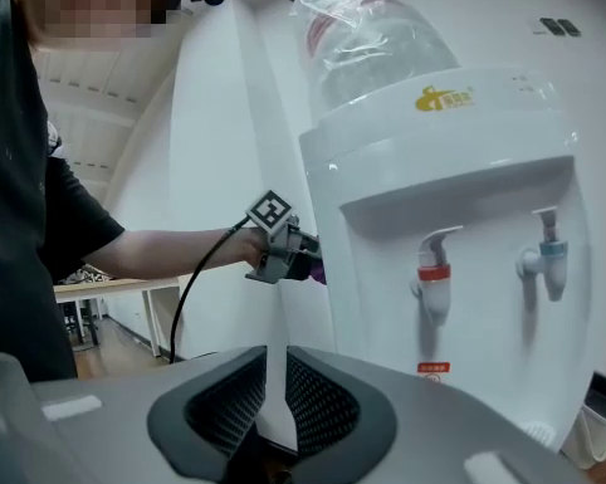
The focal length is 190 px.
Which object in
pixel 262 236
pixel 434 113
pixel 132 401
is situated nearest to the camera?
pixel 132 401

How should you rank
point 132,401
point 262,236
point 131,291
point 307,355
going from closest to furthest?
point 132,401 < point 307,355 < point 262,236 < point 131,291

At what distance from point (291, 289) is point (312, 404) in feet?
1.31

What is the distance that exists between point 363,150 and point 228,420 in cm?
20.7

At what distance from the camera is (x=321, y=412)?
0.07 metres

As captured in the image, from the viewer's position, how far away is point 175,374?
57 millimetres

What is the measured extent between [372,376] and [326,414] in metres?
0.03

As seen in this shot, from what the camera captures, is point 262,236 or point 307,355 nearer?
point 307,355

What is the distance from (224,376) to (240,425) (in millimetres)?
33

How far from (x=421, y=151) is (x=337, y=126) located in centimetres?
8.1

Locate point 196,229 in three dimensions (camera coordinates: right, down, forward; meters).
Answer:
(-0.385, -0.050, 0.625)

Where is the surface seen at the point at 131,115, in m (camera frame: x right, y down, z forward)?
(-1.977, -1.586, 1.498)

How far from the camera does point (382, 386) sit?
6.0 cm

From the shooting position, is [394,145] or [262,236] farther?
[262,236]

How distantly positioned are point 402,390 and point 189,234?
34.6 cm

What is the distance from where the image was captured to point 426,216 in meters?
0.16

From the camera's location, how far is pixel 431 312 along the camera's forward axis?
6.07 inches

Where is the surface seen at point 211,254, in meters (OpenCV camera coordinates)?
(-0.152, 0.020, 0.294)

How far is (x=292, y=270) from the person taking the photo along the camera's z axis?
331 millimetres

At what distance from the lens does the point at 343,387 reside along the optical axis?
0.198 ft

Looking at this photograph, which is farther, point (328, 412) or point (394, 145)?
point (394, 145)

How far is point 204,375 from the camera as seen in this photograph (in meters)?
0.06

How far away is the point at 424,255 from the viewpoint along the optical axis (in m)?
0.16
